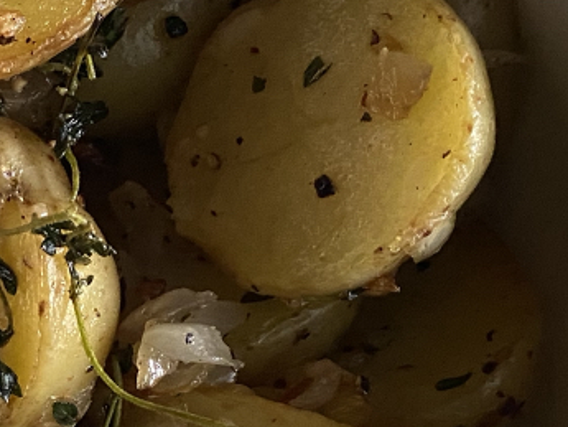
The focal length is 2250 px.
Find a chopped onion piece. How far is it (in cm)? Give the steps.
Position in the image: (181, 312)
Edges: (121, 322), (244, 307)
Size in the image = √((244 - 121)² + (322 - 307)²) = 124 px
True size ≈ 1.5 cm
Depth = focal length · true size / size in the image = 2250 · 1.5 / 124 = 27.2 cm
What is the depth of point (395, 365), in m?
0.274
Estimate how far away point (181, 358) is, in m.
0.257
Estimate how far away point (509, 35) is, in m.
0.271
